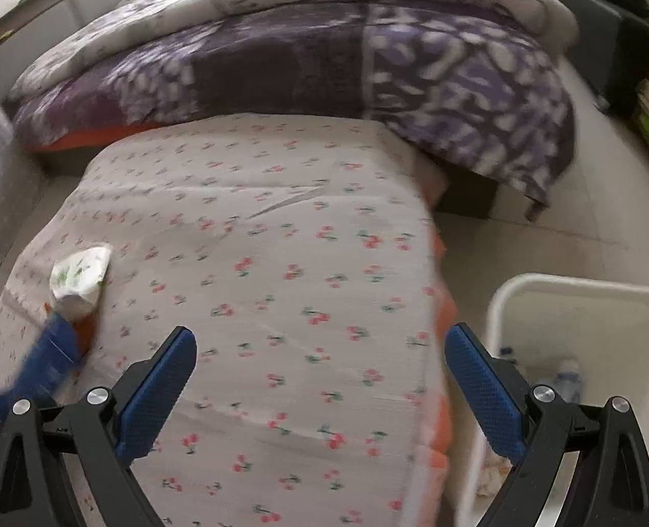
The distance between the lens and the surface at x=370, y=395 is 7.5 inches.
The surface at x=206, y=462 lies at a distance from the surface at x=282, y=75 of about 16.8 inches.
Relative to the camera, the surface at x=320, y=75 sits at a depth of 13.4 inches.
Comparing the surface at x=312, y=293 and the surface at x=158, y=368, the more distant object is the surface at x=312, y=293.
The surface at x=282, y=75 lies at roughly 14.0 inches from the camera.
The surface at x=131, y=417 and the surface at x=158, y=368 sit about 0.9 inches from each other.
